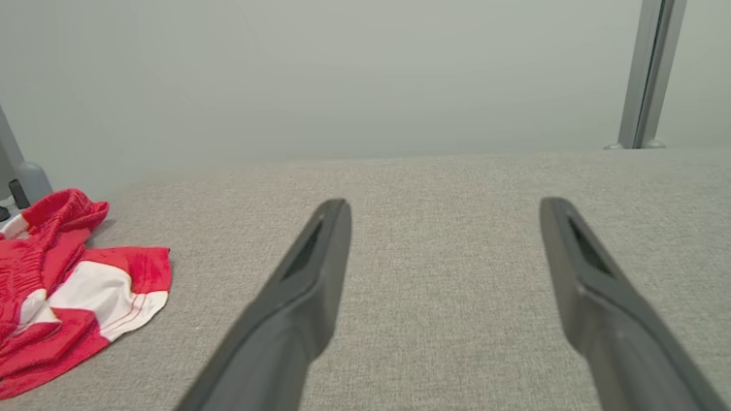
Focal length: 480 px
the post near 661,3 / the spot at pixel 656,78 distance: 11.6 cm
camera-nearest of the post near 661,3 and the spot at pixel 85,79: the post near 661,3
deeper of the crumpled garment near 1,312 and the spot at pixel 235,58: the spot at pixel 235,58
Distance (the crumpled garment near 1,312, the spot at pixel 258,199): 18.4 cm
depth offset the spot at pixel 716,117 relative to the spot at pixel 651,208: 35.7 cm
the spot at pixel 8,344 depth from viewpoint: 28.9 cm
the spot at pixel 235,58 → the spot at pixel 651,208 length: 61.2 cm
